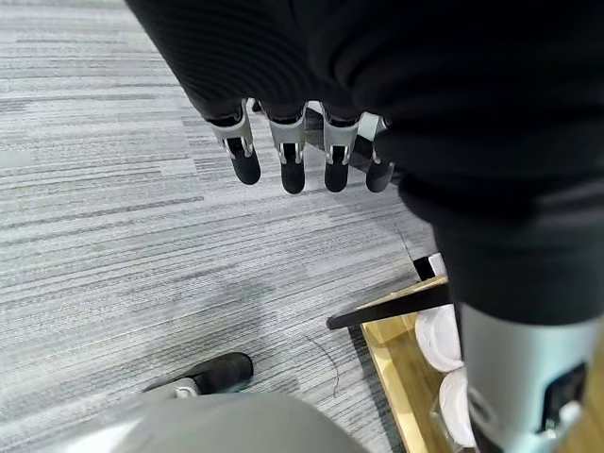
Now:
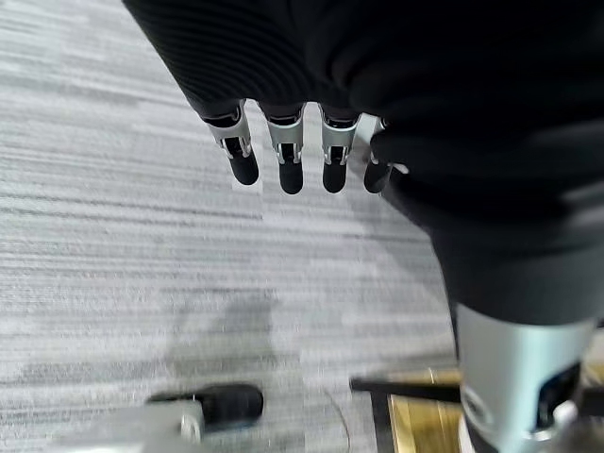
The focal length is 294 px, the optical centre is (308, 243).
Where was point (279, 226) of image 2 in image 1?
[222, 200]
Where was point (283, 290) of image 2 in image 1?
[245, 261]
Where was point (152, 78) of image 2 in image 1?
[34, 75]
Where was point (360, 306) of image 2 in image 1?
[321, 255]
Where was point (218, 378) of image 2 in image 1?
[204, 358]
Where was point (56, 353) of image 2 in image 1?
[30, 384]
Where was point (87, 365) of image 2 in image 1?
[67, 386]
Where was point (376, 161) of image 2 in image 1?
on the gripper
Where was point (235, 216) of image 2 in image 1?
[173, 202]
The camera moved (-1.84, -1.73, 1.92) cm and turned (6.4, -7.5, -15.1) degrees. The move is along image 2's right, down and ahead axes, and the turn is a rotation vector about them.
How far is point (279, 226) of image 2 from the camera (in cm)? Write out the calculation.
Match in image 1: (222, 200)
Lens distortion: small
Without the rotation = (222, 200) rotated by (-6.4, 7.5, 15.1) degrees = (272, 218)
Shift in y = 218 − 226 = -8 px, too small to triangulate
Estimated depth ≈ 68.1 cm
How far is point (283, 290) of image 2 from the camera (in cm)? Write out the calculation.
Match in image 1: (245, 261)
Lens distortion: small
Without the rotation = (245, 261) rotated by (-6.4, 7.5, 15.1) degrees = (277, 281)
Shift in y = 281 − 290 = -9 px, too small to triangulate
Estimated depth ≈ 63.3 cm
